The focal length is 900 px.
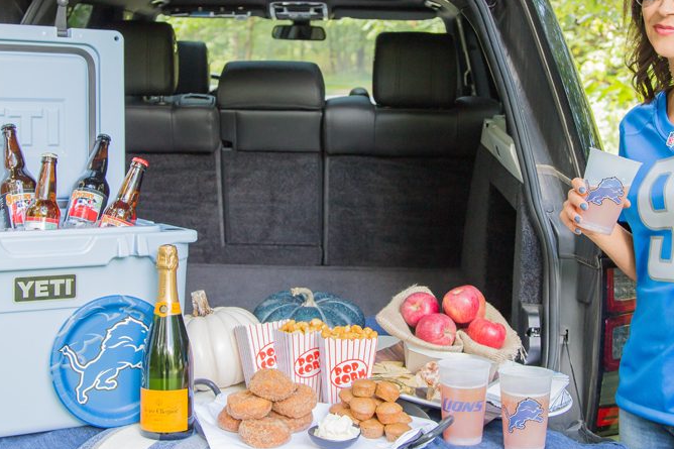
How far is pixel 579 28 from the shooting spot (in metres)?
7.57

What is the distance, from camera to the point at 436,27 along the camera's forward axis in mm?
11500

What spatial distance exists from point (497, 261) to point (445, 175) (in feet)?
2.02

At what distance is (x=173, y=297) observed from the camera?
1668 mm

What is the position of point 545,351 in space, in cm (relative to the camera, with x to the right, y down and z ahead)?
(45, 27, 194)

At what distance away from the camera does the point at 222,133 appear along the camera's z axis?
336cm

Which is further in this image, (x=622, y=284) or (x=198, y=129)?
(x=198, y=129)

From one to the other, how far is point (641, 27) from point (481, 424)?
84 centimetres

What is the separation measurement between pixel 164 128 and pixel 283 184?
49 cm

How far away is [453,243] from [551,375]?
1.84 metres

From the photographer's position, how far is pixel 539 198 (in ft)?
6.70

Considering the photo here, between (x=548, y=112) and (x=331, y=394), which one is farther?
(x=548, y=112)

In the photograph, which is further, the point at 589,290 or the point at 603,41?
the point at 603,41

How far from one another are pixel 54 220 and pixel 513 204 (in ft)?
3.82

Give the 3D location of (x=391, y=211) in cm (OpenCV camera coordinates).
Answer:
(21, -5, 342)

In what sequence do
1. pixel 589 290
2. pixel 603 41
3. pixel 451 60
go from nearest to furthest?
pixel 589 290
pixel 451 60
pixel 603 41

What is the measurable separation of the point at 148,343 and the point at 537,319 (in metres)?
0.88

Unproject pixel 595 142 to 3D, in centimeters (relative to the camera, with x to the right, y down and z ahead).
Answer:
(61, -19, 210)

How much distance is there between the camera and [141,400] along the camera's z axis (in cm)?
165

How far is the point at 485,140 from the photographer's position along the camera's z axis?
2.84 m

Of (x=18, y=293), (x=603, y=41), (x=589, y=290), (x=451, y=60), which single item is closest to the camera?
(x=18, y=293)

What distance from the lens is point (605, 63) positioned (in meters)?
6.07

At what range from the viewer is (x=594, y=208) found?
168cm
